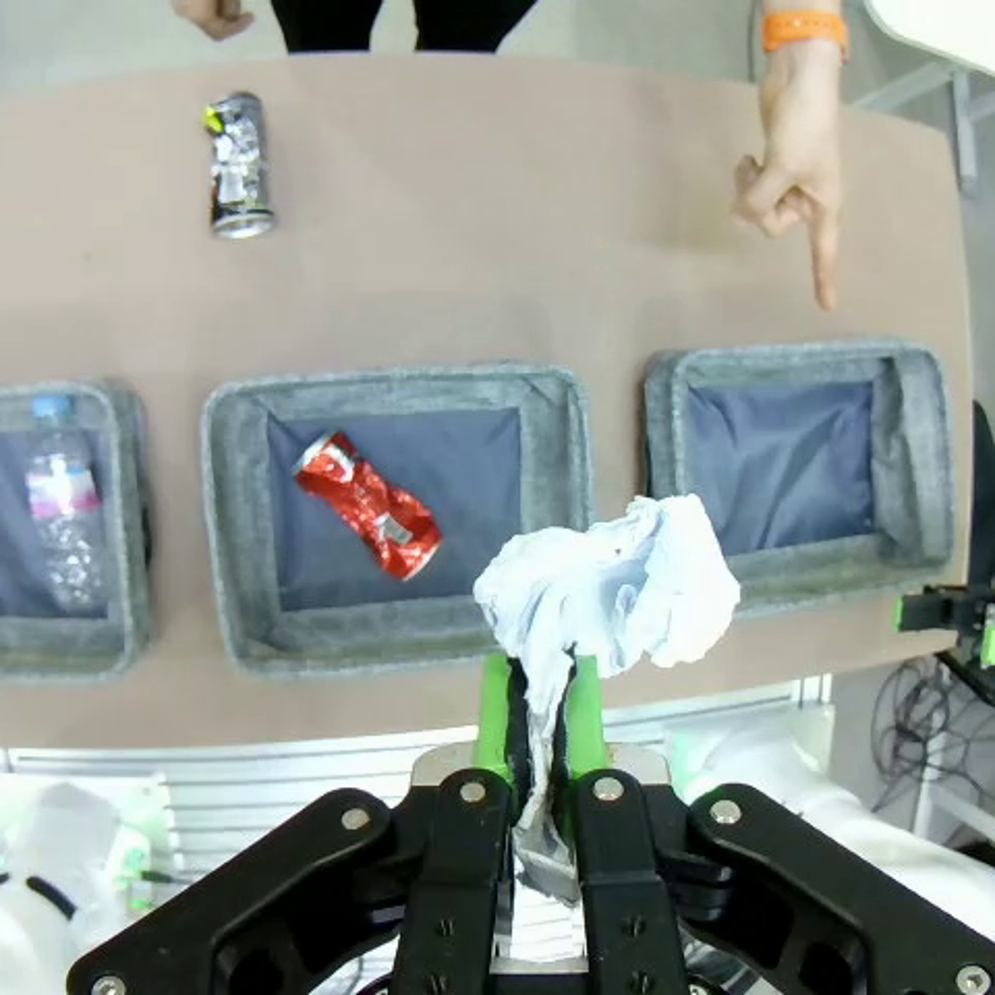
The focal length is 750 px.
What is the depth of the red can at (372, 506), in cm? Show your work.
True size ≈ 12.5 cm
Opposite edges: (312, 444), (426, 561)
Size in the image = √((426 - 312)² + (561 - 444)²) = 163 px
Depth = focal length × true size / size in the image = 750 × 12.5 / 163 = 57.5 cm
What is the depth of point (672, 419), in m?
0.59
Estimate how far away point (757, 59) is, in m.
1.58
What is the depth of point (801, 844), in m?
0.09
